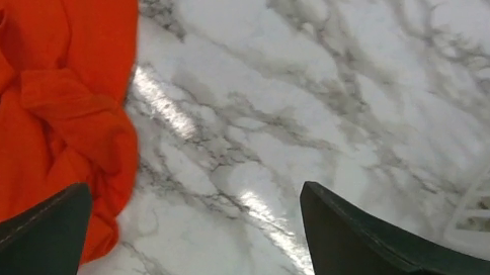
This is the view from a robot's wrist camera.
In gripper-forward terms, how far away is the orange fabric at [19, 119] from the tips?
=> 171 mm.
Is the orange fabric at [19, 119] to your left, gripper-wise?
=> Yes.
